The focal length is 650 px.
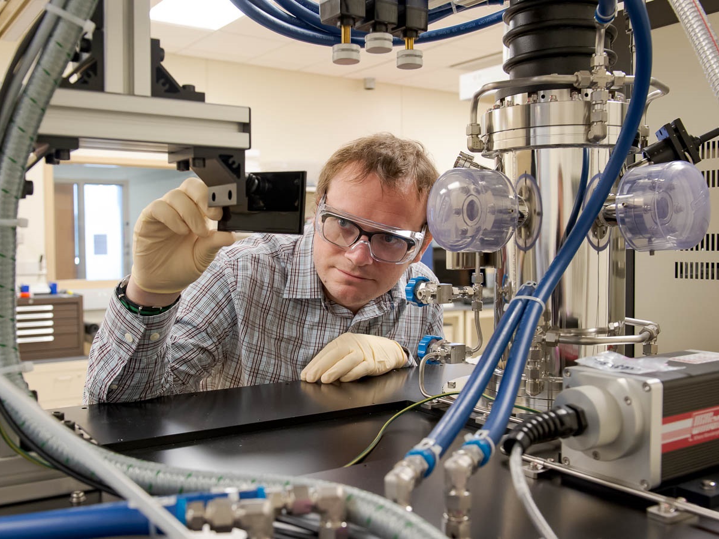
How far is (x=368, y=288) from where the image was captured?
5.12 ft

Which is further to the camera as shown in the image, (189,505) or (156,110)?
(156,110)

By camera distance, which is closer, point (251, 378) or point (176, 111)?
point (176, 111)

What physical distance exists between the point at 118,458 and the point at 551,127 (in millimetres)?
538

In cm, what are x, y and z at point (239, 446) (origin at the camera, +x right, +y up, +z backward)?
(-13, -19, -71)

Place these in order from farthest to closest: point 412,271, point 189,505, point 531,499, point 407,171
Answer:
point 412,271 → point 407,171 → point 531,499 → point 189,505

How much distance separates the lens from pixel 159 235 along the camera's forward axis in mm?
1013

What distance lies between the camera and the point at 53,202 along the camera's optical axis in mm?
4174

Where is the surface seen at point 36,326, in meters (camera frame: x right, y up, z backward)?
(-1.83, -0.32, -3.60)

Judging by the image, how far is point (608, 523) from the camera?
0.51 m

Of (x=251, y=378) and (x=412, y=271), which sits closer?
(x=251, y=378)

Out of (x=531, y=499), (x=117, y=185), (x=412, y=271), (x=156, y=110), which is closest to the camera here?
(x=531, y=499)

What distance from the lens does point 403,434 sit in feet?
2.46

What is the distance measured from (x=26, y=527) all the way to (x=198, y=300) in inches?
48.9

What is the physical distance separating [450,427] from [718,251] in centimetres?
81

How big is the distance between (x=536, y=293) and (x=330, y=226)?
84cm

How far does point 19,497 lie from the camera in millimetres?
524

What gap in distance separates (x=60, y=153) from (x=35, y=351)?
3.48 m

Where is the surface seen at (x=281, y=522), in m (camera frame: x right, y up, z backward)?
(-0.06, -0.18, -0.46)

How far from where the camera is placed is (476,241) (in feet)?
2.30

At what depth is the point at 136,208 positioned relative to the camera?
492cm

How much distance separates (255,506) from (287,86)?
16.5 ft

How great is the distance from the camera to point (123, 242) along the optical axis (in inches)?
189
